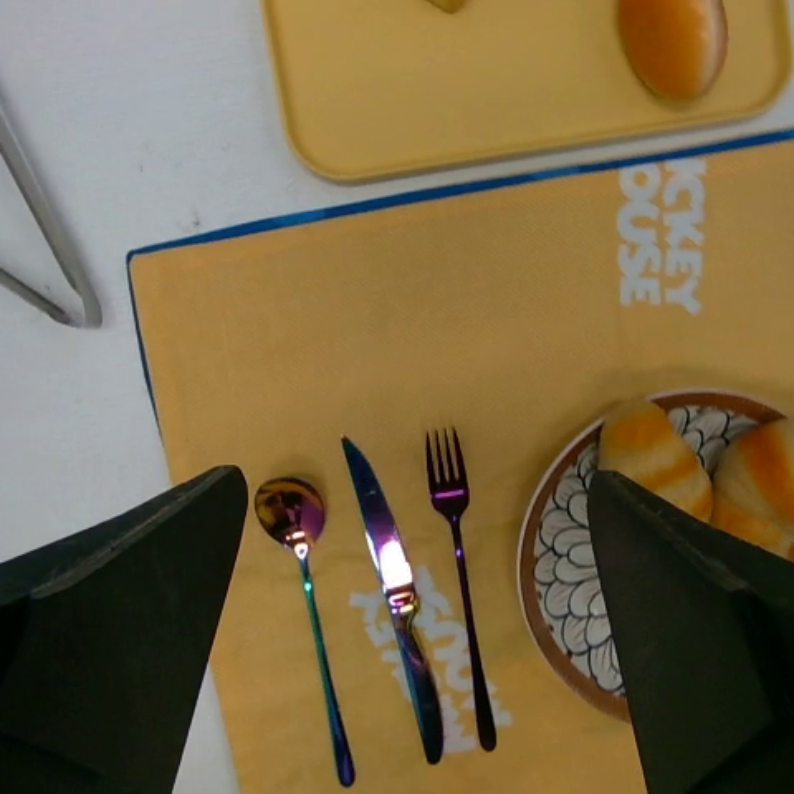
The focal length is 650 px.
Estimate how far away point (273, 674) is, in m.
0.400
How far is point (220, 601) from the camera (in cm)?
13.9
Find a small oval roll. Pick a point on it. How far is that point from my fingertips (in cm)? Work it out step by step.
Where the fingertips would meet: at (415, 480), depth: about 14.9 cm
Small oval roll: at (642, 447), depth: about 34.3 cm
Forward = object depth - fingertip depth = 34.3 - 14.9 = 19.4 cm
Right of the fingertips: about 11.3 cm
Down from the fingertips: about 0.5 cm
Total distance = sqrt(forward^2 + right^2 + down^2) = sqrt(19.4^2 + 11.3^2 + 0.5^2) = 22.5 cm
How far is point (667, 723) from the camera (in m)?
0.099
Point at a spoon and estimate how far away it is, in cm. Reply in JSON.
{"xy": [290, 508], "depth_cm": 36.7}
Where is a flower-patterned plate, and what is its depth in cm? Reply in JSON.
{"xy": [563, 599], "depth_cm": 39.5}
